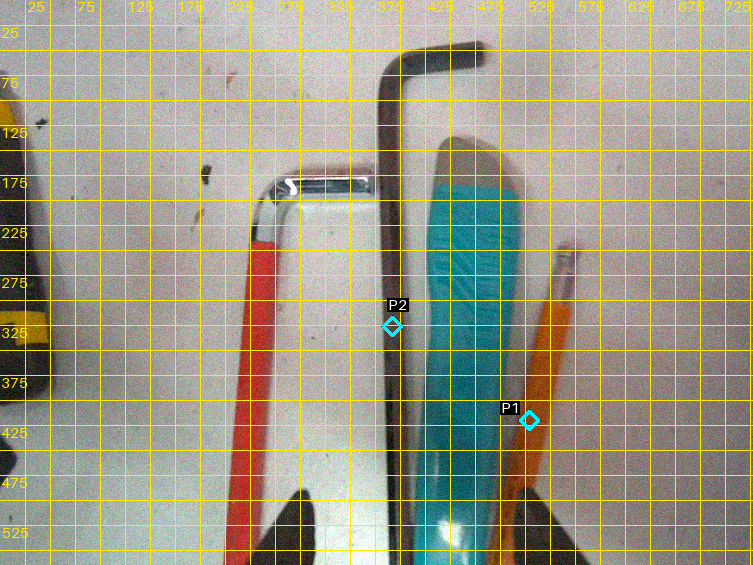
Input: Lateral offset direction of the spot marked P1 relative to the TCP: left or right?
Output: right
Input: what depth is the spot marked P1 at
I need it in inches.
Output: around 5.6 inches
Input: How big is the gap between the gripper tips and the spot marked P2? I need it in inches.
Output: around 2.9 inches
